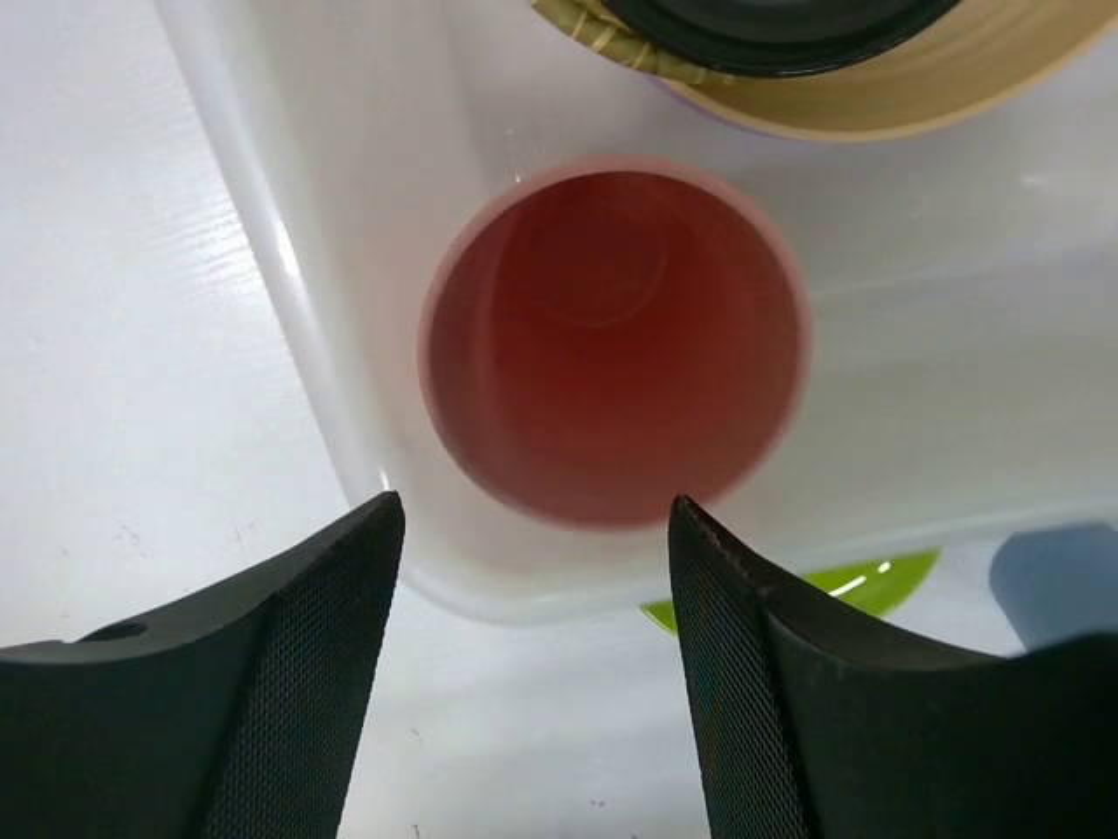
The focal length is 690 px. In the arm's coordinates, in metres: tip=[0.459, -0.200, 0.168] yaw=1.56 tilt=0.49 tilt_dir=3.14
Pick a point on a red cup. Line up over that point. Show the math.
Red cup: pixel (615, 339)
Going straight down, the gripper lands at: (537, 437)
Offset right in the picture ≈ 0.026 m
Offset up in the picture ≈ 0.001 m
Picture right, in the arm's axes = (cos(yaw), sin(yaw)) = (cos(1.56), sin(1.56)) = (0.011, 1.000)
Picture up, in the arm's axes = (-sin(yaw), cos(yaw)) = (-1.000, 0.011)
Move = offset right × picture right + offset up × picture up = 0.026 × (0.011, 1.000) + 0.001 × (-1.000, 0.011) = (-0.001, 0.026) m
Goal = tip + move = (0.459, -0.200) + (-0.001, 0.026) = (0.458, -0.174) m
Length of the move = √((-0.001)² + 0.026²) = 0.026 m
Lined up before the move (within 0.02 m)? 0.026 ≥ 0.02, so no
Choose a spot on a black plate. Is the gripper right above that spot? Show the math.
Black plate: pixel (771, 39)
Going straight down, the gripper lands at: (537, 437)
Offset right in the picture ≈ 0.066 m
Offset up in the picture ≈ 0.101 m
Picture right, in the arm's axes = (cos(yaw), sin(yaw)) = (cos(1.56), sin(1.56)) = (0.011, 1.000)
Picture up, in the arm's axes = (-sin(yaw), cos(yaw)) = (-1.000, 0.011)
Move = offset right × picture right + offset up × picture up = 0.066 × (0.011, 1.000) + 0.101 × (-1.000, 0.011) = (-0.100, 0.067) m
Goal = tip + move = (0.459, -0.200) + (-0.100, 0.067) = (0.359, -0.133) m
Length of the move = √((-0.100)² + 0.067²) = 0.120 m
Lined up (within 0.02 m)? 0.120 ≥ 0.02, so no
